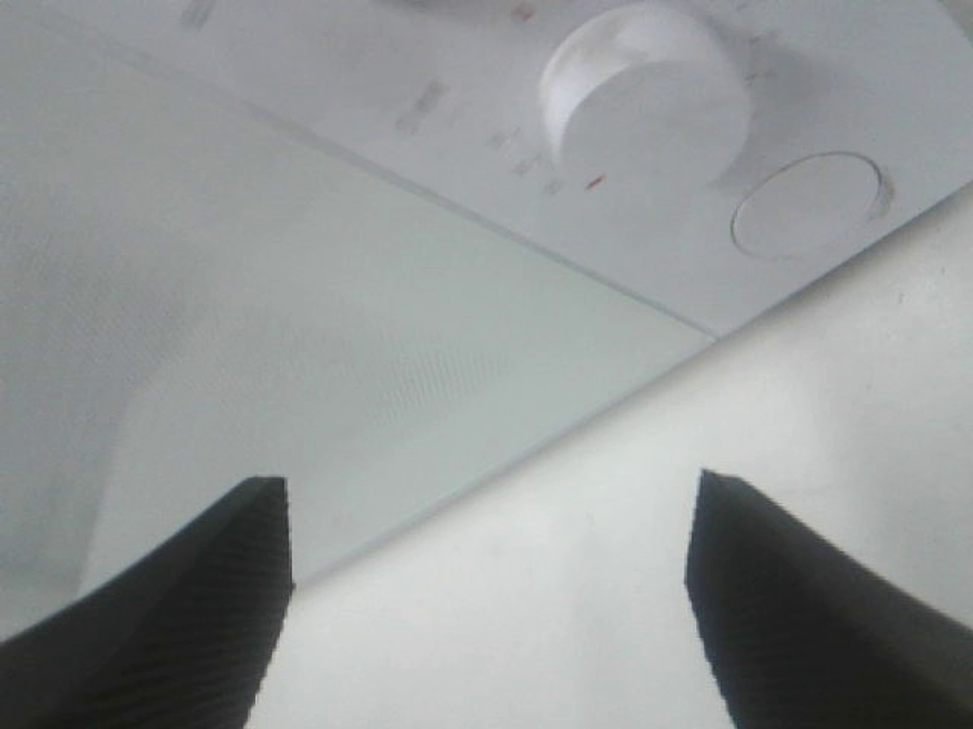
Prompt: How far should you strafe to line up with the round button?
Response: right by 7.8 cm

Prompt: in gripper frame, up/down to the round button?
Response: up by 3.7 cm

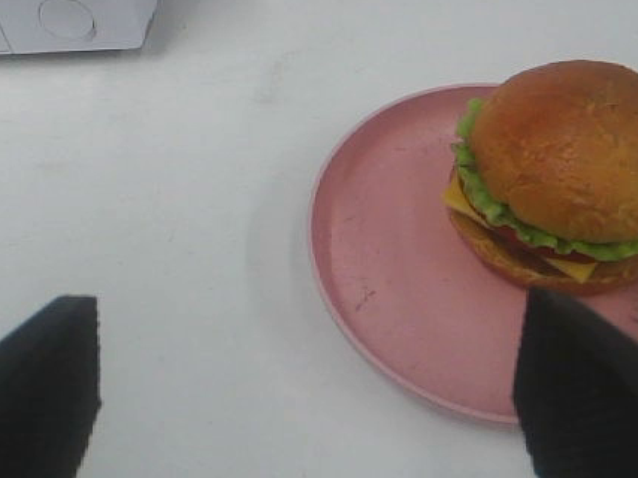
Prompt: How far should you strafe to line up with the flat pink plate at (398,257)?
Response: right by 5.6 cm

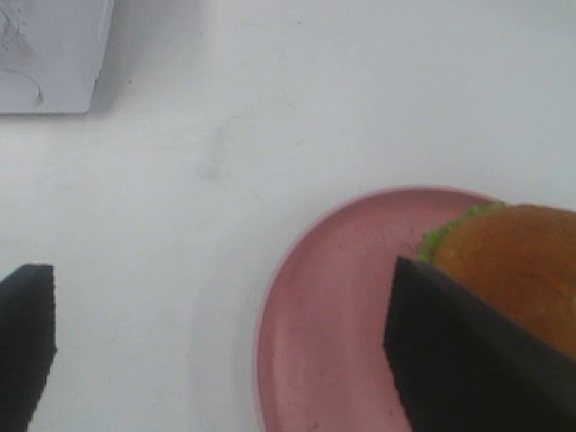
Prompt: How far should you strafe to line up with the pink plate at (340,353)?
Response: right by 7.2 cm

